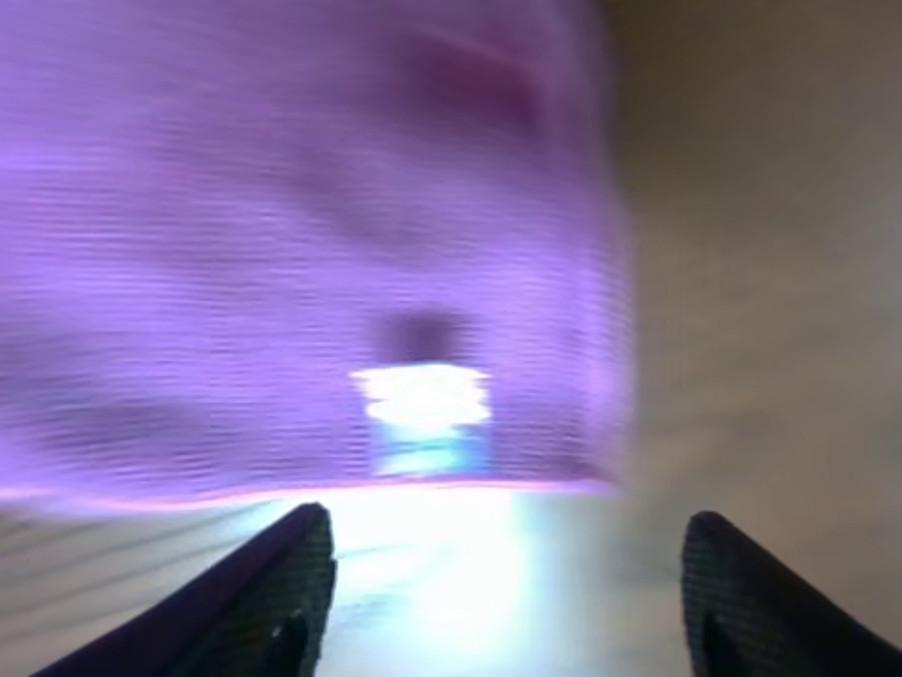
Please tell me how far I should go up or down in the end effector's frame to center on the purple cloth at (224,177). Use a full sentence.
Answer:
In the gripper's frame, the purple cloth's up/down displacement from the approach line is 0.045 m up.
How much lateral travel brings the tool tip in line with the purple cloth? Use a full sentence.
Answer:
To line the gripper up with the purple cloth, it needs to move 0.067 m to the left.
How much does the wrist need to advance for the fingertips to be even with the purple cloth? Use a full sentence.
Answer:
The approach-axis offset between the TCP and the purple cloth is 0.074 m.
